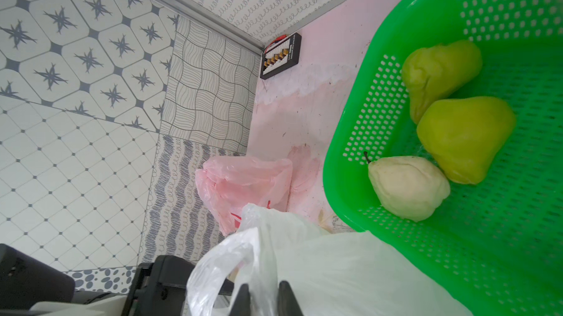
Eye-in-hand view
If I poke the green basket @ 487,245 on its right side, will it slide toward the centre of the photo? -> yes
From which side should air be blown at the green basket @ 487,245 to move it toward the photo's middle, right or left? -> right
